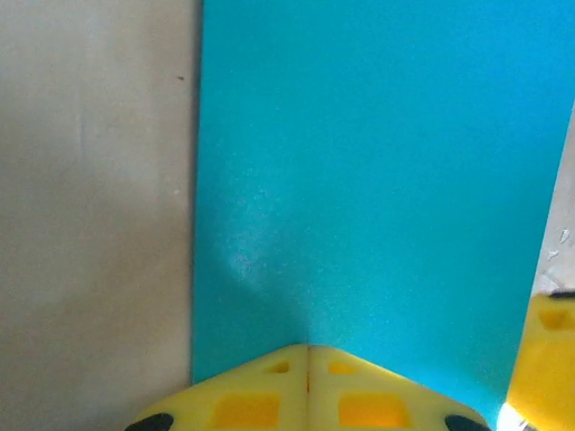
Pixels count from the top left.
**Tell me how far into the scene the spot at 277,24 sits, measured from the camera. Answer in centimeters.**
approximately 6.0cm

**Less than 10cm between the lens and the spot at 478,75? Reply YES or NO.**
YES

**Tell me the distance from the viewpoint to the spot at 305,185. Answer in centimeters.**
approximately 7.3cm

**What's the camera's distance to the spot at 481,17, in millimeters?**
approximately 81mm

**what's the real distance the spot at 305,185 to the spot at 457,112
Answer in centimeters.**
approximately 3.7cm

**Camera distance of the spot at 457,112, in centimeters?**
approximately 8.6cm

